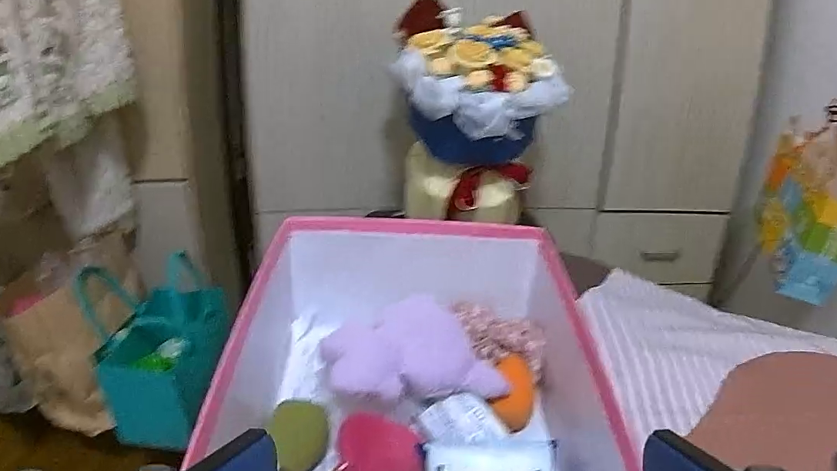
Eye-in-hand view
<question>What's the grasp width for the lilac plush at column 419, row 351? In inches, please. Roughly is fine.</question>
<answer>4 inches</answer>
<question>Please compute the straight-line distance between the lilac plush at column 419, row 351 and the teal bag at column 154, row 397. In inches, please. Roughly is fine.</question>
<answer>28 inches</answer>
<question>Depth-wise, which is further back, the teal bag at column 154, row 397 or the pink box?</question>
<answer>the teal bag</answer>
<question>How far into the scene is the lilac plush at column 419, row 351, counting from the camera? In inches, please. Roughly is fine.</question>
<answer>14 inches</answer>
